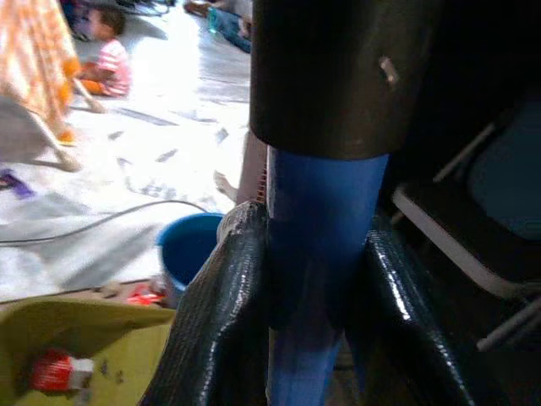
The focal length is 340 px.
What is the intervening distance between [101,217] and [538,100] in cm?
131.9

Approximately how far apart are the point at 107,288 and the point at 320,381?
3.291 ft

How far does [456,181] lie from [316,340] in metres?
1.047

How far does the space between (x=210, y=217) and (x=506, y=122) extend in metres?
0.827

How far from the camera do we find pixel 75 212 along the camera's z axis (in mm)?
1157

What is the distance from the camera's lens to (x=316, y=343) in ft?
0.281

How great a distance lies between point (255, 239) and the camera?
0.073 metres

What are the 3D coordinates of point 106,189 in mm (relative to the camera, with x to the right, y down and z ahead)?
(-606, -40, 1275)

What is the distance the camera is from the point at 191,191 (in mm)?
1355

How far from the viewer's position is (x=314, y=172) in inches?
2.26

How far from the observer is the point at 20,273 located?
3.113 feet

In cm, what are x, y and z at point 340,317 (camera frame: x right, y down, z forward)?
(1.6, 2.7, 8.0)

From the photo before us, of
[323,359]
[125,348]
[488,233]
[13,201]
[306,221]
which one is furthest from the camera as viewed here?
[13,201]

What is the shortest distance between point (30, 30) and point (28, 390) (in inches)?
44.69

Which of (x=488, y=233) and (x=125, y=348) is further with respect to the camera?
(x=488, y=233)

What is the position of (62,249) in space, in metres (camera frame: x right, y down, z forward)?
(-0.626, 0.149, 1.033)

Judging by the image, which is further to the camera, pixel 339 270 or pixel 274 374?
pixel 274 374

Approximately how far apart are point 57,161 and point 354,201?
5.075 feet

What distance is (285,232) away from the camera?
0.218ft

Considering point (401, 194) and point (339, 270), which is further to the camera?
point (401, 194)

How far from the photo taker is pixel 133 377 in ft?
2.017

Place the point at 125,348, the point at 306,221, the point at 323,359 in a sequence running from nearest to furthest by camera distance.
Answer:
1. the point at 306,221
2. the point at 323,359
3. the point at 125,348

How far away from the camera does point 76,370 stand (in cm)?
58.9
